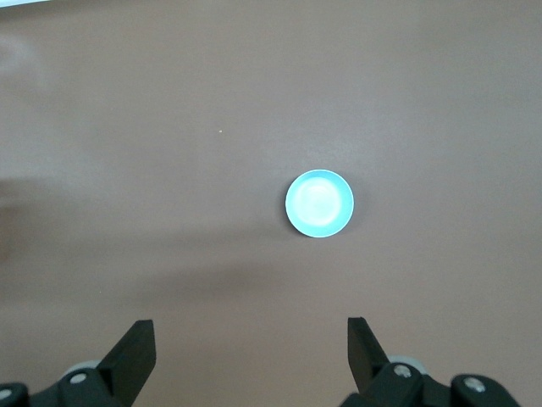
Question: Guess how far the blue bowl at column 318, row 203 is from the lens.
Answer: Roughly 24.3 inches from the viewpoint.

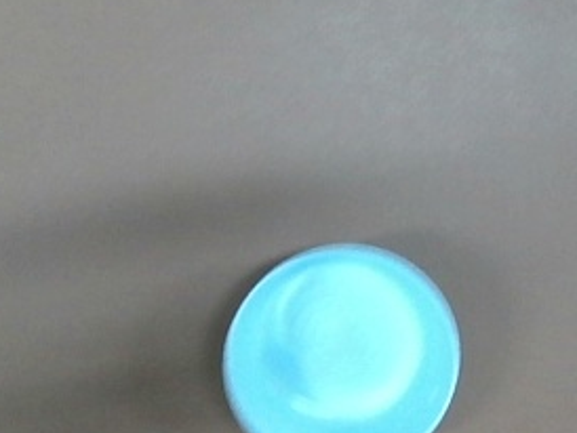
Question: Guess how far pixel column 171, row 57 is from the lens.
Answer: Roughly 17.7 inches from the viewpoint.

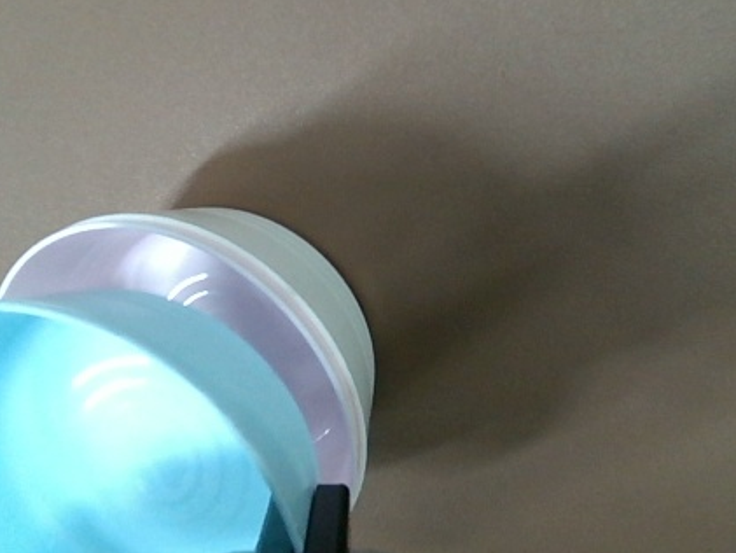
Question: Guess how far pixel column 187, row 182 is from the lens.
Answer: Roughly 8.8 inches from the viewpoint.

